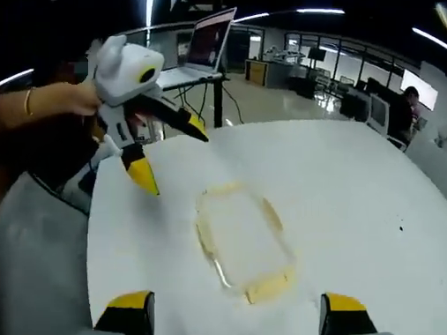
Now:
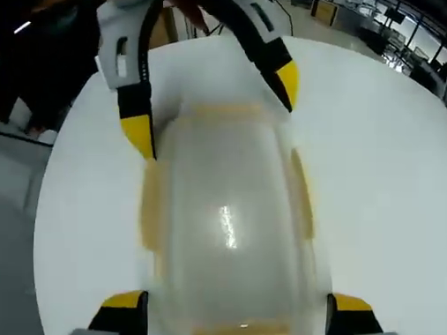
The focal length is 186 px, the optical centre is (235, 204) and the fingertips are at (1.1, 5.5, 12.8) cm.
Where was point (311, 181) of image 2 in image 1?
[281, 214]
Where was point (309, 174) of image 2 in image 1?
[278, 210]
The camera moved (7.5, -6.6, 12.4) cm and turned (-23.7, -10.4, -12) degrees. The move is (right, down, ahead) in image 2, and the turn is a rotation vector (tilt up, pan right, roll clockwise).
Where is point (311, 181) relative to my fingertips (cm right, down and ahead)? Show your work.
Same point in image 1: (281, 214)
Lens distortion: small
With the camera's turn undone = (281, 214) rotated by (23.7, 10.4, 12) degrees = (328, 147)
Shift in y = 147 - 181 = -34 px
Pixels from centre = 147 - 204 = -57 px
Depth = (focal length × move down - pixels from centre × move ahead) / shift = (186 × (-6.6) - (-57) × 12.4) / (-34) = (-1227.6 - (-706.8)) / (-34) = -520.8 / (-34) = 15.3 cm
Right of the camera ≈ 6.7 cm
Down from the camera ≈ -2.0 cm
From the fingertips = (right, down, depth) - fingertips = (6.7, -2.0, 15.3) - (1.1, 5.5, 12.8) = (5.6, -7.5, 2.5) cm
Would the fingertips close on that exact spot? no
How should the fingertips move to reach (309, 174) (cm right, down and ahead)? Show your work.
Same point in image 1: (278, 210)
Lens distortion: small
With the camera's turn undone = (278, 210) rotated by (23.7, 10.4, 12) degrees = (326, 142)
Shift in y = 142 - 174 = -32 px
Pixels from centre = 142 - 204 = -62 px
Depth = (focal length × move down - pixels from centre × move ahead) / shift = (186 × (-6.6) - (-62) × 12.4) / (-32) = (-1227.6 - (-768.8)) / (-32) = -458.8 / (-32) = 14.3 cm
Right of the camera ≈ 6.1 cm
Down from the camera ≈ -2.5 cm
From the fingertips = (right, down, depth) - fingertips = (6.1, -2.5, 14.3) - (1.1, 5.5, 12.8) = (5.0, -8.0, 1.5) cm
Would the fingertips close on that exact spot? no
